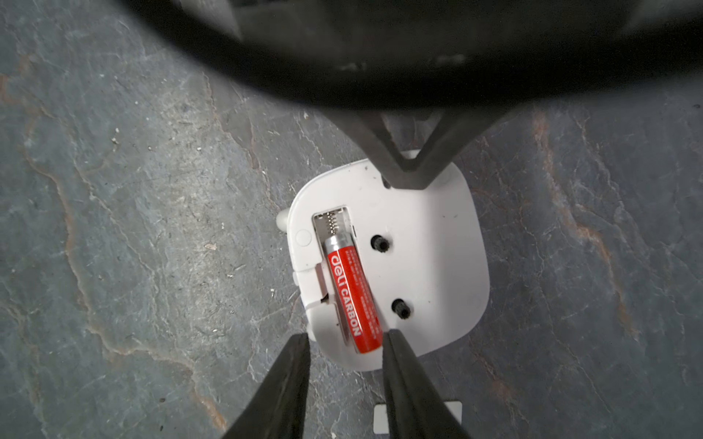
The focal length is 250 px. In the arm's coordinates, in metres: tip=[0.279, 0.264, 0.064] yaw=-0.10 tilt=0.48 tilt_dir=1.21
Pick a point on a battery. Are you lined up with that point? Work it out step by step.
Battery: at (352, 287)
Going straight down, the gripper lands at: (344, 337)
Error right in the picture ≈ 0.003 m
Error up in the picture ≈ 0.021 m
Picture right, in the arm's axes = (cos(yaw), sin(yaw)) = (cos(-0.10), sin(-0.10)) = (0.995, -0.100)
Picture up, in the arm's axes = (-sin(yaw), cos(yaw)) = (0.100, 0.995)
Move = error right × picture right + error up × picture up = 0.003 × (0.995, -0.100) + 0.021 × (0.100, 0.995) = (0.005, 0.021) m
Target = tip + move = (0.279, 0.264) + (0.005, 0.021) = (0.284, 0.285) m
Distance to move = √(0.005² + 0.021²) = 0.022 m
Lined up (within 0.02 m)? 0.022 ≥ 0.02, so no
